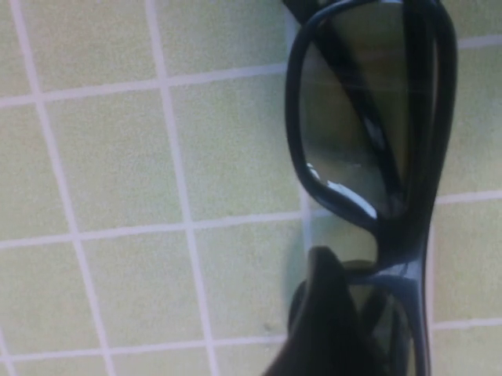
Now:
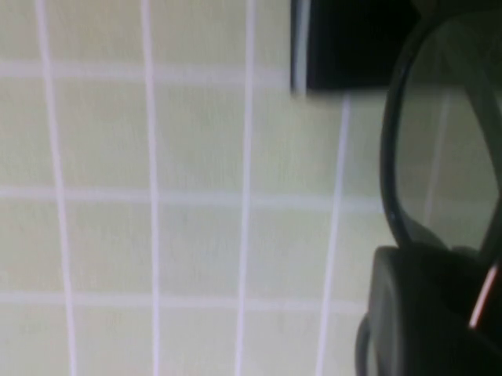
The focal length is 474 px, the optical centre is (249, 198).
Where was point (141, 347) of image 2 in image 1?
[37, 186]
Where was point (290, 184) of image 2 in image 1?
out of view
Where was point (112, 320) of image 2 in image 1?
out of view
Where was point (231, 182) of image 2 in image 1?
out of view
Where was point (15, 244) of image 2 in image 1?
out of view
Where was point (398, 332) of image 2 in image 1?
on the gripper
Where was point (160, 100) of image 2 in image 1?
out of view
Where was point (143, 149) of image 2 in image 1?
out of view
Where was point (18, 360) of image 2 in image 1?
out of view
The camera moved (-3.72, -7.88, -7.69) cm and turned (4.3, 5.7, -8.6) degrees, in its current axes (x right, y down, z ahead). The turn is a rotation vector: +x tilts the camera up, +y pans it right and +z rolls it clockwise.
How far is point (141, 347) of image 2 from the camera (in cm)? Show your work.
Same point in image 1: (37, 186)
Lens distortion: small
With the camera's turn undone = (37, 186) rotated by (-4.3, -5.7, 8.6) degrees = (-20, 185)
Disparity in y = 185 − 347 = -162 px
Pixels from centre = 185 − 198 = -13 px
Depth = (focal length × move down − pixels from centre × move ahead) / disparity = (474 × (-7.88) − (-13) × (-7.69)) / (-162) = (-3735.12 − 99.97) / (-162) = -3835.09 / (-162) = 23.7 cm
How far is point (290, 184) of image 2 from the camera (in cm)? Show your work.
Same point in image 1: out of view, so can't triangulate
Depth ≈ 22.0 cm
